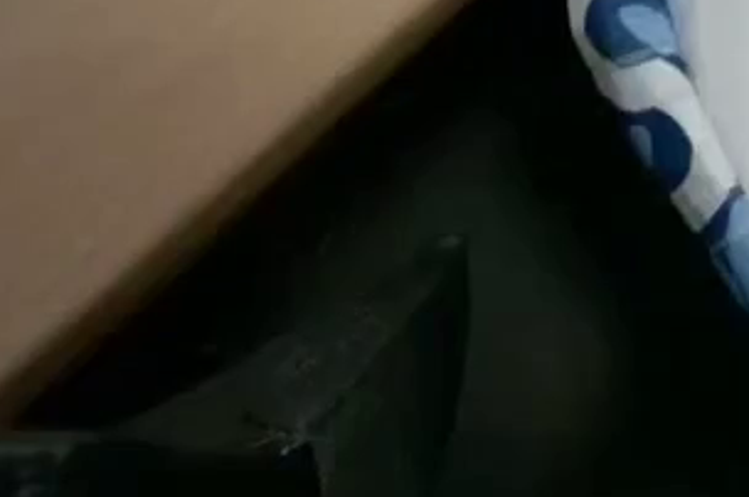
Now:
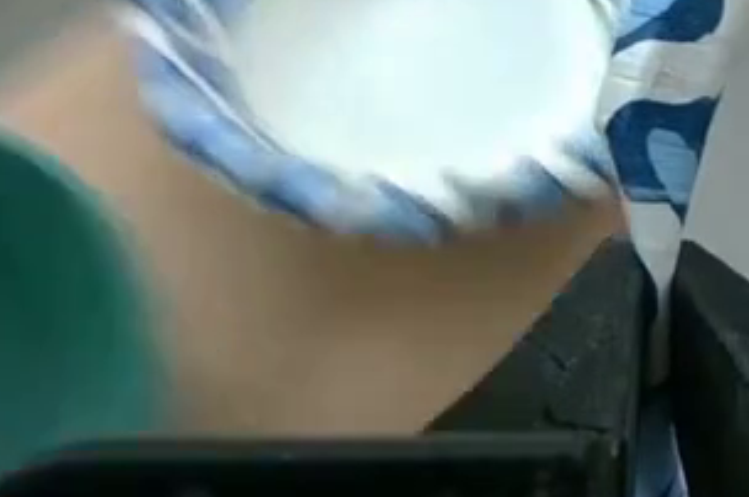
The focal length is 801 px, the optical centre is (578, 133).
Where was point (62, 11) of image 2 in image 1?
out of view
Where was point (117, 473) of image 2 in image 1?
on the gripper
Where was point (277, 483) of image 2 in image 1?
on the gripper
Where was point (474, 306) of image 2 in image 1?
out of view
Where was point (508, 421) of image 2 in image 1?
on the gripper
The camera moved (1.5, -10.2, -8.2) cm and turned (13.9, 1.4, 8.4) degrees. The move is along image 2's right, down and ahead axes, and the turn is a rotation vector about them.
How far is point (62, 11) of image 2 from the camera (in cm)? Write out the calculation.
Same point in image 1: out of view, so can't triangulate
Depth ≈ 136.3 cm
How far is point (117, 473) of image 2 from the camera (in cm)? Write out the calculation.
Same point in image 1: it moves with the camera, so can't triangulate
Depth ≈ 3.5 cm
